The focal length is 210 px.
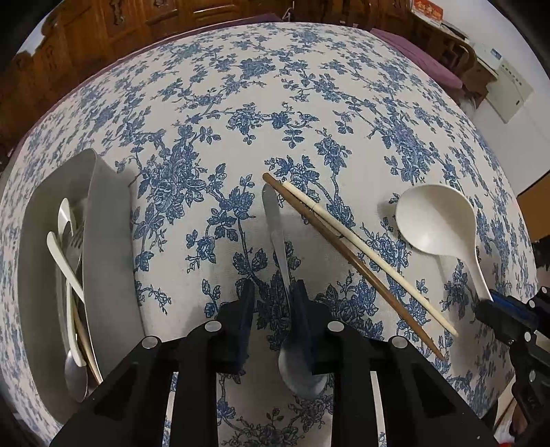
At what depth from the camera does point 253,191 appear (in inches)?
5.97

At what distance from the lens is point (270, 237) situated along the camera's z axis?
14.0cm

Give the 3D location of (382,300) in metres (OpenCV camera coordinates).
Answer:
(0.073, 0.046, 0.127)

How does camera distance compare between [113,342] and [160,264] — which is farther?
[160,264]

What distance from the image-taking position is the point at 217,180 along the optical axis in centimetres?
15.5

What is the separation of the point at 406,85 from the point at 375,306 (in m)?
0.328

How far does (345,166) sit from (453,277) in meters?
0.137

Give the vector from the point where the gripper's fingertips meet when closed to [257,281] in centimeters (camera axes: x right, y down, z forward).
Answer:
(-1.0, -0.5, 0.1)

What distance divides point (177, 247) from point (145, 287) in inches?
1.53

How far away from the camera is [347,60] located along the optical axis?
0.235 m

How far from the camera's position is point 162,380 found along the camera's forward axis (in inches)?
2.10

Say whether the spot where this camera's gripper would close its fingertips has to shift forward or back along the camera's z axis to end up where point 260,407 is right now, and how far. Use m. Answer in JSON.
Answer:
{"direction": "back", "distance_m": 0.028}

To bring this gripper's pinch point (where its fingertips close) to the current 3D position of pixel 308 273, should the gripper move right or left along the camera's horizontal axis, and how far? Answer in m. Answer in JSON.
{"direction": "right", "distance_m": 0.022}

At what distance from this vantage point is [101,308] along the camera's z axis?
0.271 feet

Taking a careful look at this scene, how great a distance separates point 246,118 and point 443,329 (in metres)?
0.255

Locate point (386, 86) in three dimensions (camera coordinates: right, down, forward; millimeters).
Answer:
(159, -210, 214)

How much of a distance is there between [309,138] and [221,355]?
6.76 inches

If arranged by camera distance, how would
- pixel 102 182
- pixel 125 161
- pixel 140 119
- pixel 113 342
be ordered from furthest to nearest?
pixel 140 119
pixel 125 161
pixel 102 182
pixel 113 342

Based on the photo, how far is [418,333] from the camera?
4.59 inches

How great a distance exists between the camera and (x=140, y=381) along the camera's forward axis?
1.71 inches

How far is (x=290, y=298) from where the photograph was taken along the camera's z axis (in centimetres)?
12.3

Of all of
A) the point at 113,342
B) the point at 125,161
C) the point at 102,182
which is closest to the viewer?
the point at 113,342

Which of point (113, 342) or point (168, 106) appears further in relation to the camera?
point (168, 106)

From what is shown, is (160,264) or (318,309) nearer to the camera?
(318,309)

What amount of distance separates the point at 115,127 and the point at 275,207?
23.5cm

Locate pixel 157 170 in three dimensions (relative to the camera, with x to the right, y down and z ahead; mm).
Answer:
(-102, -56, 158)

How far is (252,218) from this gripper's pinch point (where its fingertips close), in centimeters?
5.0
